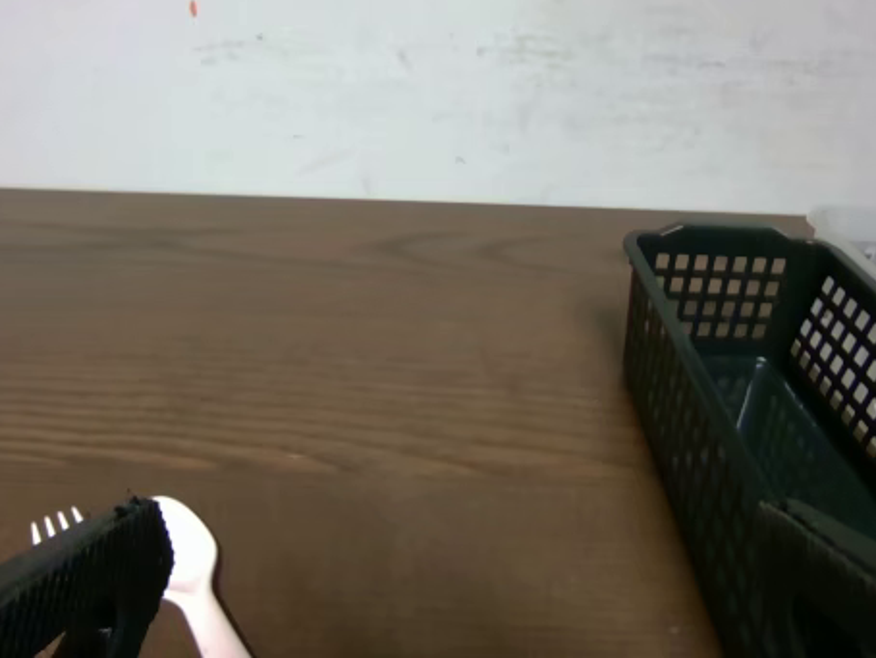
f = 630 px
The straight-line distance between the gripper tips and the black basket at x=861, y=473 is 31.4 cm.
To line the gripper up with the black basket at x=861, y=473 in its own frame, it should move 21.2 cm to the right and 14.5 cm down.
